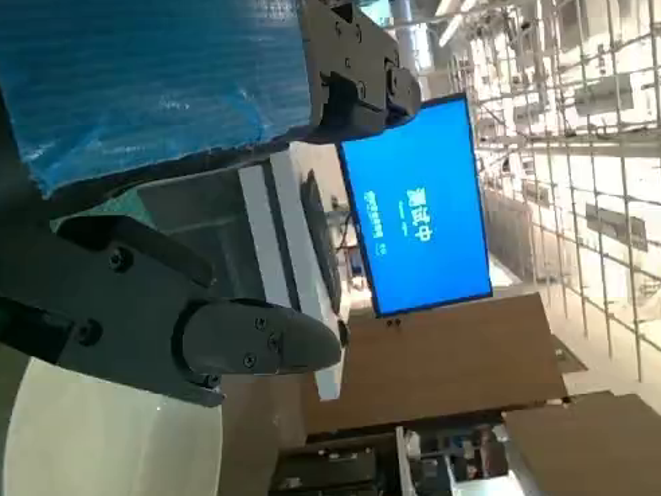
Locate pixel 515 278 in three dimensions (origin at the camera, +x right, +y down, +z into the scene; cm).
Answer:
(174.4, 29.2, 497.3)

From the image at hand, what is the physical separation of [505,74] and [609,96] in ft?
3.306

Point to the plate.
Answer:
[74, 469]

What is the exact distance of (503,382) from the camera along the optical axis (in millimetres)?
3927

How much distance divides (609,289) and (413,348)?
1660mm

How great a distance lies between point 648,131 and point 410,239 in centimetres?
291.8

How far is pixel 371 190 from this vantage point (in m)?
1.488

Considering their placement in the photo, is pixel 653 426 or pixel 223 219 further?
pixel 653 426

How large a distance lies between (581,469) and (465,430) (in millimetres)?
1036

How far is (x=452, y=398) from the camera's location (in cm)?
394.2

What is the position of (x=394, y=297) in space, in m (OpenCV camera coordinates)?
(0.193, 0.151, 1.597)

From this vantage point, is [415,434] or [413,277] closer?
[413,277]

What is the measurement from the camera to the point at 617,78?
374.5cm

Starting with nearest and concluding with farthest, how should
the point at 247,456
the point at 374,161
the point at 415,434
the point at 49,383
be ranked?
the point at 49,383
the point at 374,161
the point at 247,456
the point at 415,434

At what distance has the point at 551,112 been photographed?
454.2 centimetres

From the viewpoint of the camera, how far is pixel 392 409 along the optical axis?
156.92 inches

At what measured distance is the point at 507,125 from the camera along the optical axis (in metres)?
4.799

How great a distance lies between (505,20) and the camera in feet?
14.889
